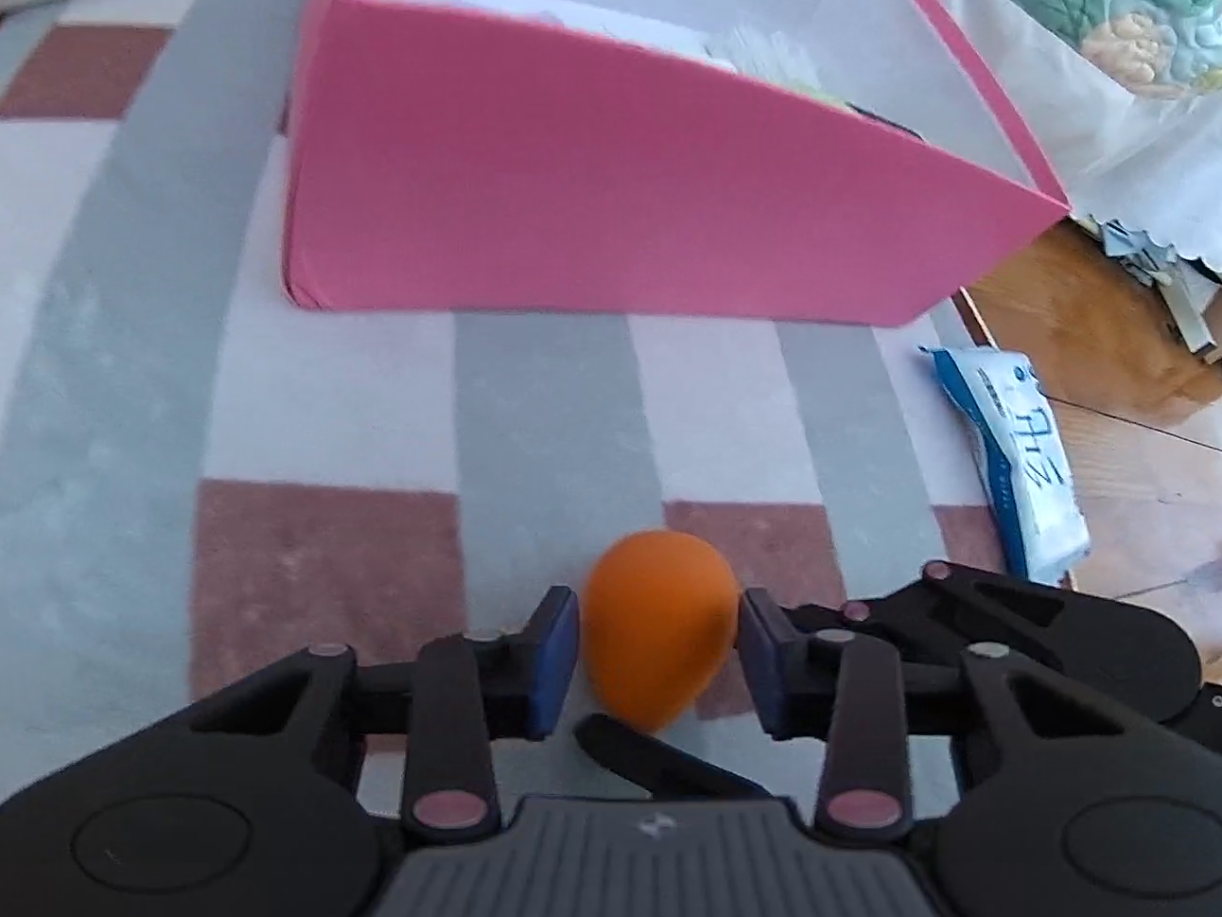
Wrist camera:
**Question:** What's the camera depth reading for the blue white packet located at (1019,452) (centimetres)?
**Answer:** 30

